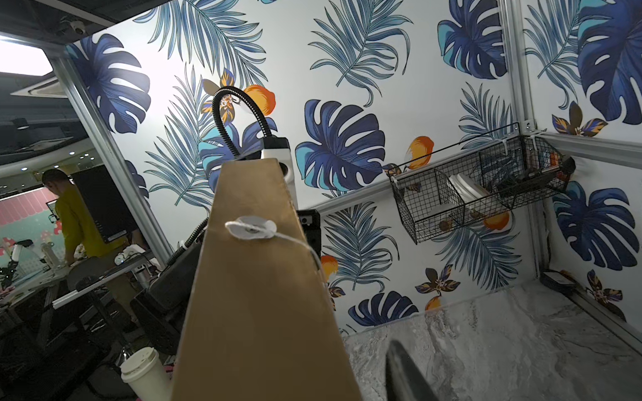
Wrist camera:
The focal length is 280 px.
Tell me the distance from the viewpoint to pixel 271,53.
~67.3 centimeters
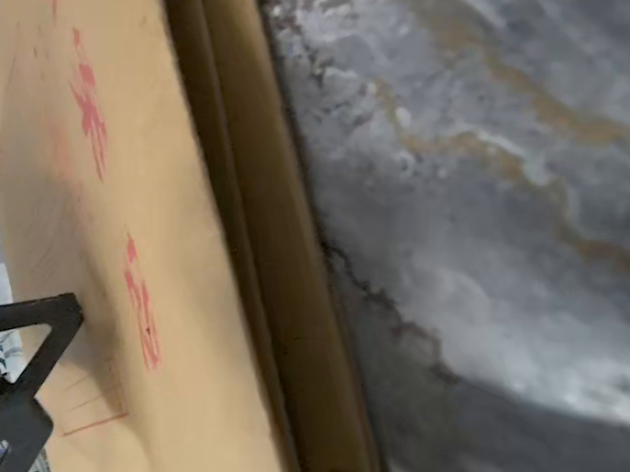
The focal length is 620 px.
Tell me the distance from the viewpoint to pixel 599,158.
~7.2 centimeters
